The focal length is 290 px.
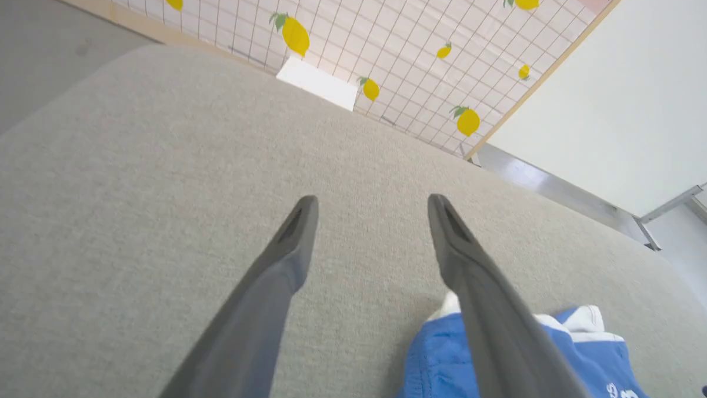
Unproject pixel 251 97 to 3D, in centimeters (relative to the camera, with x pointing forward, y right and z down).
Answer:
(32.7, -11.8, -11.7)

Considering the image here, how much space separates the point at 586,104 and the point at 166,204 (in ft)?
4.225

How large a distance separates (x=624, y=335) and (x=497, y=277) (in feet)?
1.367

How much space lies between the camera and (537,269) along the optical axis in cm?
33.6

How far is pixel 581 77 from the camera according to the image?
2.979 ft

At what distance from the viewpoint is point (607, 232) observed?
0.513 m

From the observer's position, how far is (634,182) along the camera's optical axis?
3.976ft

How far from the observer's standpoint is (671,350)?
0.356 m

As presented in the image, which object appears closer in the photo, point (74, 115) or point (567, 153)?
point (74, 115)

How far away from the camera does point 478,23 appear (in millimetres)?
685

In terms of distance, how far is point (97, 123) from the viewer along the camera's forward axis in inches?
9.49

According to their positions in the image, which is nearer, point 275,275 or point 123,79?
point 275,275

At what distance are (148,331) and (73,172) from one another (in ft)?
0.447

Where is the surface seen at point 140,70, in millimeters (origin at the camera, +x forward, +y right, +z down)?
(300, -230, -138)

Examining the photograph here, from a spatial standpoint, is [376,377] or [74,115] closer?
[376,377]

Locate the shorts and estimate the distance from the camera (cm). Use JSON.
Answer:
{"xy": [437, 360], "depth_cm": 18.5}

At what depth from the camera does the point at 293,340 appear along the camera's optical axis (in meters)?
0.196

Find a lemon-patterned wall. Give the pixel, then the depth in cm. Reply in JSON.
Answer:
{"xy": [399, 35], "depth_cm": 72.9}

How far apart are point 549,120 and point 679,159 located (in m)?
0.640
